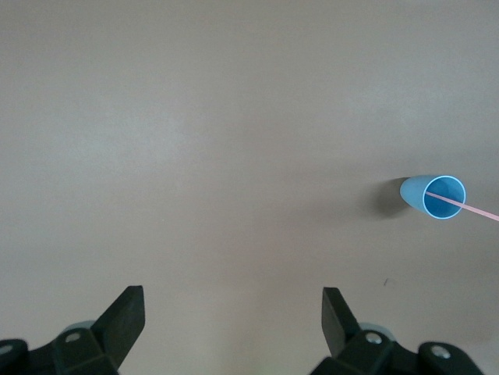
From the lens, the blue cup is about 55.9 centimeters away.
Side to side, the width of the blue cup is about 7.5 centimeters.
